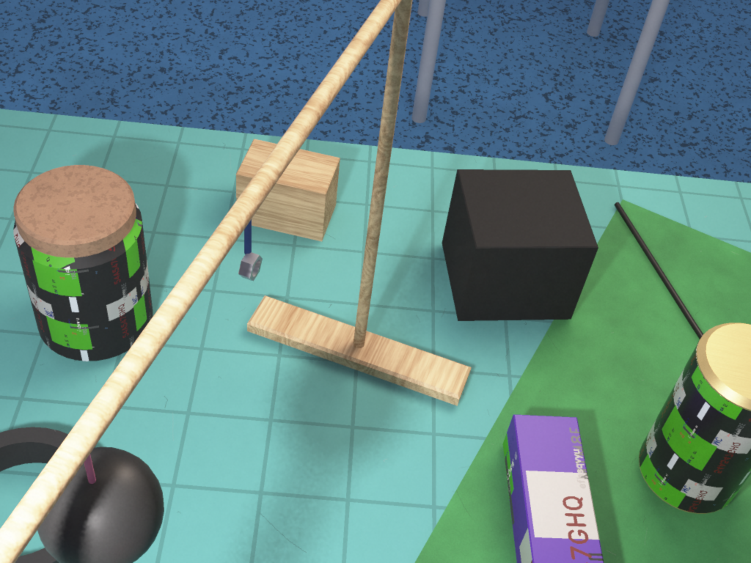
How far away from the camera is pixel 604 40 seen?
2.10 m

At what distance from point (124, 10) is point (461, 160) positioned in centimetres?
139.1

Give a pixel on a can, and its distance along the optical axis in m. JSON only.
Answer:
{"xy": [704, 426], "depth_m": 0.560}

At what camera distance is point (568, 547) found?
55.4 centimetres

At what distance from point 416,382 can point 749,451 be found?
8.57 inches

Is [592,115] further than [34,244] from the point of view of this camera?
Yes

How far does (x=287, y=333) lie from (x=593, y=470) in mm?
230

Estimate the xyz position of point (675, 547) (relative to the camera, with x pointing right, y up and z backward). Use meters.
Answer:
(0.190, -0.168, -0.602)

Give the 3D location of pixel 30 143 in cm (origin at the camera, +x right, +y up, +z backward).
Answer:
(-29.1, 11.7, -80.3)

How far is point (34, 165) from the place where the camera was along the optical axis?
78.6 cm

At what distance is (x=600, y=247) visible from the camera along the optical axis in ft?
2.56

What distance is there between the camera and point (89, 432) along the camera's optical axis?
0.893 ft

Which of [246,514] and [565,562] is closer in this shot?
[565,562]

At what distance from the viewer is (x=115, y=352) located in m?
0.65

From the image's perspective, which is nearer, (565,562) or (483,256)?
(565,562)

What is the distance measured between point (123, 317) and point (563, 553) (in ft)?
1.04

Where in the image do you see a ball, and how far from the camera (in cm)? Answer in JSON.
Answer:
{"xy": [105, 512], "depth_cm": 28.8}

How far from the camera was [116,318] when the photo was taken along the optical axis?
2.066 feet

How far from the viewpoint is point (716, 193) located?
2.774 ft
